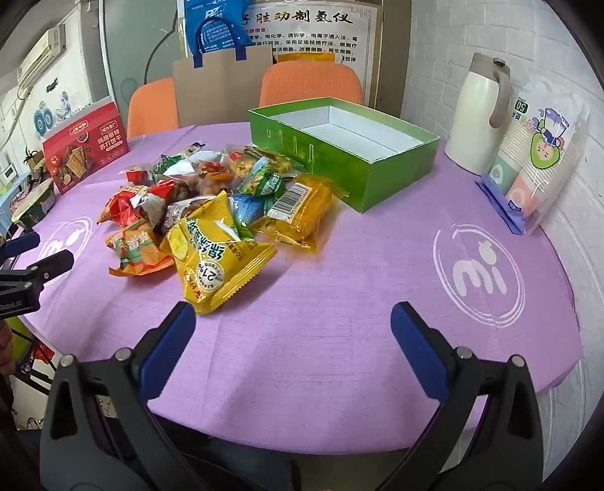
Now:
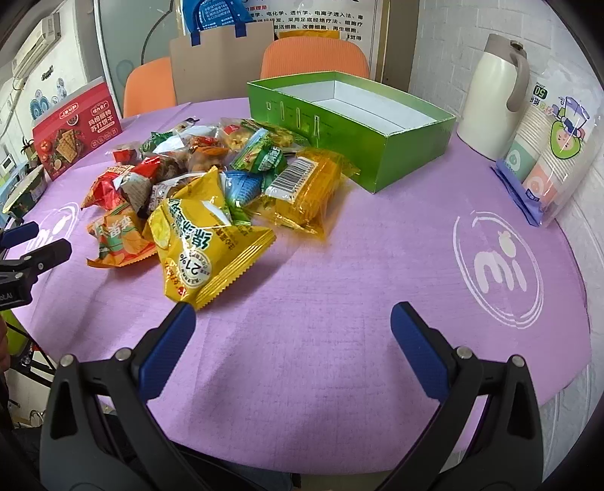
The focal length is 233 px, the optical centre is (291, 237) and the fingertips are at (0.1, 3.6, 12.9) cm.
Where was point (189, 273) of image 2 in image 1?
[205, 279]
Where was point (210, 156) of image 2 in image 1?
[218, 180]
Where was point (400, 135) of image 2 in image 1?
[384, 160]
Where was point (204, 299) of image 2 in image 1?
[217, 301]
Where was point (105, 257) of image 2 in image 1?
[125, 266]
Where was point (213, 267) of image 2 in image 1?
[225, 275]
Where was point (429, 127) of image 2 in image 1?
[412, 151]
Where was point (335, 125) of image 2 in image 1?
[327, 153]
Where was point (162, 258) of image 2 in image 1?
[179, 268]
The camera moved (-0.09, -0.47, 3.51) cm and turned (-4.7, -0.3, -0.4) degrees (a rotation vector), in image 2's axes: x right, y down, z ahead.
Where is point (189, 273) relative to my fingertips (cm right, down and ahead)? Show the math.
Match in image 1: (205, 279)
Lens distortion: too large to triangulate
Estimated depth ≈ 13.6 cm
Right of the camera ≈ -6.4 cm
Down from the camera ≈ 2.2 cm
From the fingertips = (right, down, depth) − fingertips = (-6.4, 2.2, 13.6) − (0.1, 3.6, 12.9) = (-6.5, -1.4, 0.7) cm
If I closed now, would that point be between the fingertips? no
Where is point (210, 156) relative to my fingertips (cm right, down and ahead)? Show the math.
Match in image 1: (218, 180)
Lens distortion: small
Corrected for the turn = (218, 180) rotated by (4.7, 0.3, 0.4) degrees = (218, 159)
Disparity in x = 218 − 210 = 8 px, too small to triangulate
Estimated depth ≈ 21.4 cm
Right of the camera ≈ -8.1 cm
Down from the camera ≈ -8.2 cm
From the fingertips = (right, down, depth) − fingertips = (-8.1, -8.2, 21.4) − (0.1, 3.6, 12.9) = (-8.2, -11.8, 8.5) cm
If I closed now, would that point be between the fingertips? no
